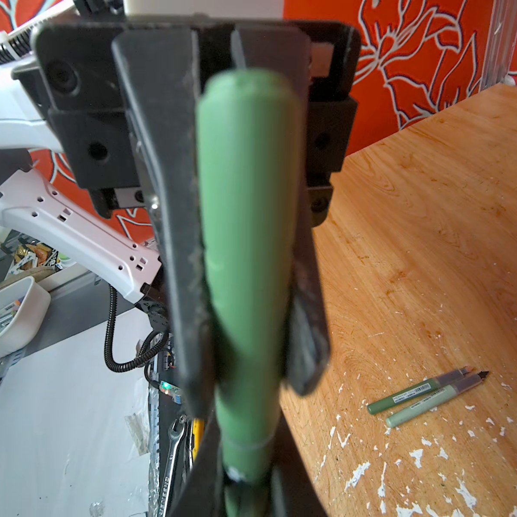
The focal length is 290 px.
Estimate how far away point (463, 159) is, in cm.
53.6
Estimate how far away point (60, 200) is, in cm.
34.4
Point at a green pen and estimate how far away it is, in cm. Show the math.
Position in the image: (435, 383)
Edges: (368, 411), (469, 368)
Size in pixels = √((469 − 368)² + (411 − 368)²) = 110 px
Physical size ≈ 12.1 cm
Depth = focal length × physical size ÷ size in pixels = 290 × 12.1 ÷ 110 = 31.9 cm
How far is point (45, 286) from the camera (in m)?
0.755
